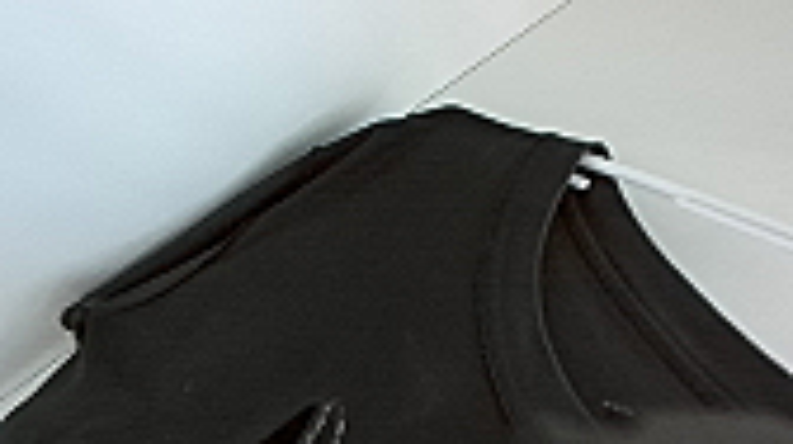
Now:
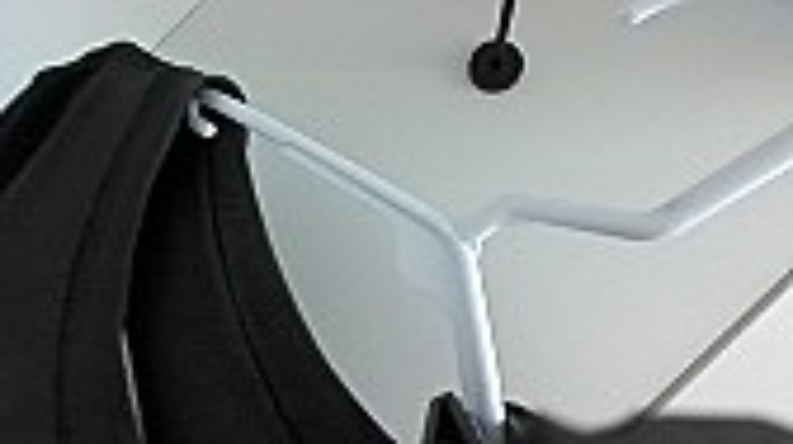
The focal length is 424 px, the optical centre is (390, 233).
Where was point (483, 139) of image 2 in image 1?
out of view
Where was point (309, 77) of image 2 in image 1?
[668, 148]
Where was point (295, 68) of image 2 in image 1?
[646, 132]
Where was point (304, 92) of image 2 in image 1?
[657, 166]
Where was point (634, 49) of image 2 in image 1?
out of view
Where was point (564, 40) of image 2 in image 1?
out of view
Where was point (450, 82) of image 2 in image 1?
out of view
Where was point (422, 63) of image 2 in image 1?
out of view
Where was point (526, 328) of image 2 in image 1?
out of view
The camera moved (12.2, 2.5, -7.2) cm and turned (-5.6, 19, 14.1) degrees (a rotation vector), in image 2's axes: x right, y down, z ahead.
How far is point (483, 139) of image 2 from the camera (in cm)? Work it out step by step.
In image 1: out of view, so can't triangulate
Estimated depth ~ 31.7 cm
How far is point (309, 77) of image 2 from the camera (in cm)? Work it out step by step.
In image 1: (668, 148)
Lens distortion: small
With the camera's turn undone = (668, 148) rotated by (5.6, -19, -14.1) degrees = (474, 75)
Parallax in x = 474 - 309 = 165 px
Pixels from centre = 474 - 390 = 84 px
Depth = (focal length * move right - pixels from centre * move ahead) / parallax = (424 * 12.2 - 84 * (-7.2)) / 165 = (5172.8 - (-604.8)) / 165 = 5777.6 / 165 = 35.0 cm
